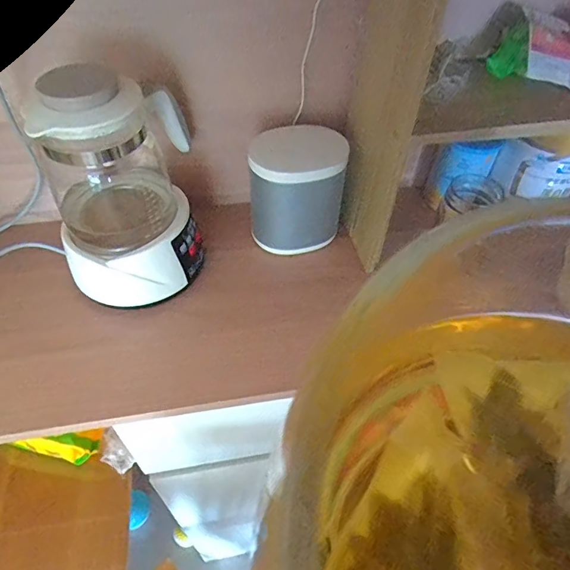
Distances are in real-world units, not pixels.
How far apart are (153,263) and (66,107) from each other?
18.6 cm

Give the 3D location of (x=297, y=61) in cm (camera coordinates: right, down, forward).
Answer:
(1.5, -27.7, 54.1)

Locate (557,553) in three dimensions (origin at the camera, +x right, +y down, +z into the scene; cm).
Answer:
(4.4, 4.4, 7.1)

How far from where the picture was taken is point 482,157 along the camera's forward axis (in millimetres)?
607

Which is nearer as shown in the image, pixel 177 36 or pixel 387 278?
pixel 177 36

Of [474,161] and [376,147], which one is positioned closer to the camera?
[376,147]

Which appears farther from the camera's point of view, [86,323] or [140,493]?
[140,493]

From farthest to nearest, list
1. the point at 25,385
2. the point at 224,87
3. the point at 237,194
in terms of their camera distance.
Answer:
the point at 237,194
the point at 224,87
the point at 25,385

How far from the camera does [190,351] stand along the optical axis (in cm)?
52.3

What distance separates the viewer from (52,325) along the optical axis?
1.795 ft

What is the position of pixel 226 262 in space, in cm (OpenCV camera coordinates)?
(-8.2, -3.2, 61.3)

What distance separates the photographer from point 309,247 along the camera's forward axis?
615 millimetres

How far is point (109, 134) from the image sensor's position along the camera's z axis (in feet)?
1.407

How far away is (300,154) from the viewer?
1.767 feet

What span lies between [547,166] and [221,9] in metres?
0.461

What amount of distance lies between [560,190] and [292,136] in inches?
14.86

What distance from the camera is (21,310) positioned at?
1.846 ft

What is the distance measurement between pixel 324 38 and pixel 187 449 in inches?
22.68

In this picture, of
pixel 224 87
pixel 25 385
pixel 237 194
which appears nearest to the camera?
pixel 25 385

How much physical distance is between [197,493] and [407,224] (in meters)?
0.553

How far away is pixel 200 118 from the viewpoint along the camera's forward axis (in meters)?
0.593

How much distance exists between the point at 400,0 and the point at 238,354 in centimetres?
41.2

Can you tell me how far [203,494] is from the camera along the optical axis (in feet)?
2.325
